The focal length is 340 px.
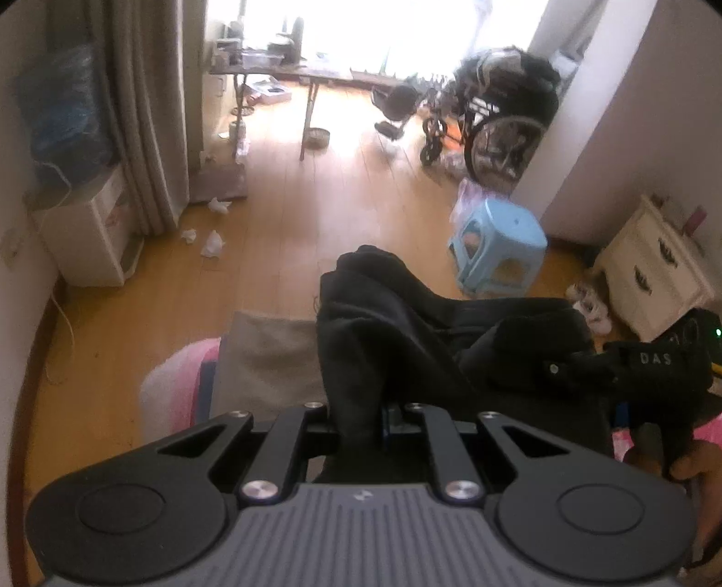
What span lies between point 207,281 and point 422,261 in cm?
75.6

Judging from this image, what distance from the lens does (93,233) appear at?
732 mm

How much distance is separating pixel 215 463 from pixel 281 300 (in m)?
0.972

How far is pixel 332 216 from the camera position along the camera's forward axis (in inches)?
51.56

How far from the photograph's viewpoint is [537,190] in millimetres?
1415

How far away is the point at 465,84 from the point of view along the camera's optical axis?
139.9cm

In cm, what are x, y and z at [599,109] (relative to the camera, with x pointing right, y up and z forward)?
(94.4, 74.5, 97.0)

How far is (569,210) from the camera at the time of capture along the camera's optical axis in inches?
53.57

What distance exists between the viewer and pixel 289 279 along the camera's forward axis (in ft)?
3.515

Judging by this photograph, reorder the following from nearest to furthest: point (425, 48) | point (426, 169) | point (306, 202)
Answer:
1. point (306, 202)
2. point (426, 169)
3. point (425, 48)

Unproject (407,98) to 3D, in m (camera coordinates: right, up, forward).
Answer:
(0.242, 1.016, 1.569)

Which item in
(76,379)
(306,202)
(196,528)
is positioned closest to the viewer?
(196,528)

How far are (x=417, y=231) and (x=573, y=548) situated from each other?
1.370 m

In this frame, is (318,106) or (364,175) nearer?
(364,175)

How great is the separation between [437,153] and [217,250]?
4.322 feet

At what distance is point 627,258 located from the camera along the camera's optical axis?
1.226 meters

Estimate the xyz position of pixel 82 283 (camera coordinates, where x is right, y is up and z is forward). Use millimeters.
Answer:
(-905, 46, 845)

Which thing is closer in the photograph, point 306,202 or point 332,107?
point 306,202

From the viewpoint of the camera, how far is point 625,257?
1235 millimetres

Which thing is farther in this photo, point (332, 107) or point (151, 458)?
point (332, 107)

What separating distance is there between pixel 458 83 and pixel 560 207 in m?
0.774

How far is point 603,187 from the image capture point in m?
1.226

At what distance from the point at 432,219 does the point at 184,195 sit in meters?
1.015
